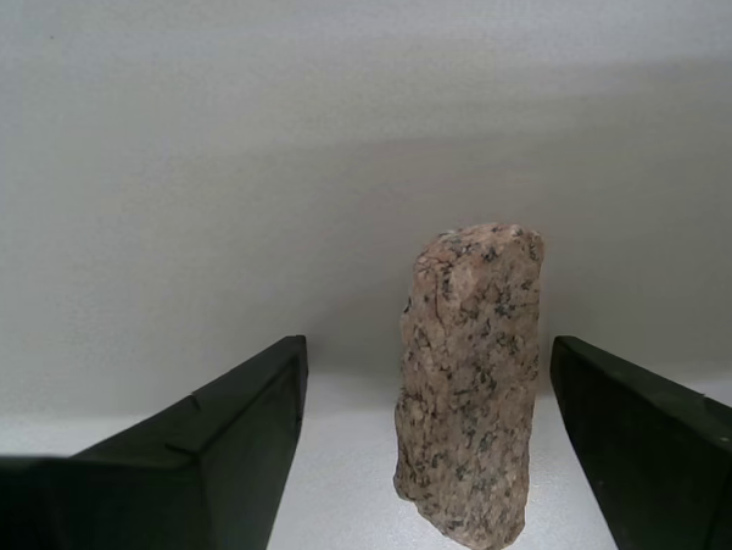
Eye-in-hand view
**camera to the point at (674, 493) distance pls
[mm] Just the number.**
66

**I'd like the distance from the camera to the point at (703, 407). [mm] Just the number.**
69

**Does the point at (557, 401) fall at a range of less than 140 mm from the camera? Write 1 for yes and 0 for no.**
1

